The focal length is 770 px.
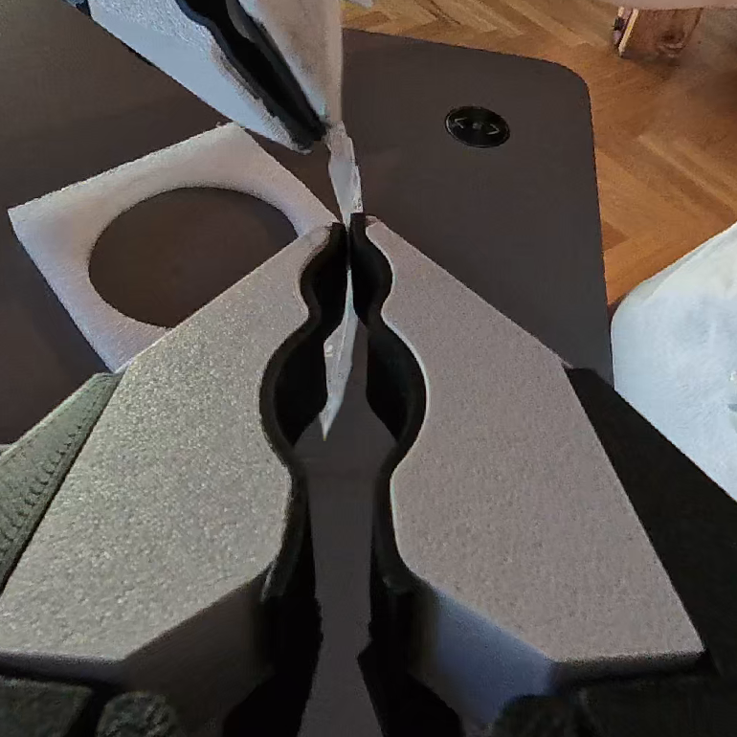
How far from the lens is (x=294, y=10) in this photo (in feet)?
0.46

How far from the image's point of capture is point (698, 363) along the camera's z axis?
28.1 cm

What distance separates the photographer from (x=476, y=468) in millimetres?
84

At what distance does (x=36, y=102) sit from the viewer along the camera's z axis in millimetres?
380

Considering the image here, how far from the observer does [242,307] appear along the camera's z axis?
0.11 meters

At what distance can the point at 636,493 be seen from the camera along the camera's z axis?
0.267 ft

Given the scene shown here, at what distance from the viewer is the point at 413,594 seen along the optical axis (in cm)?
7.3
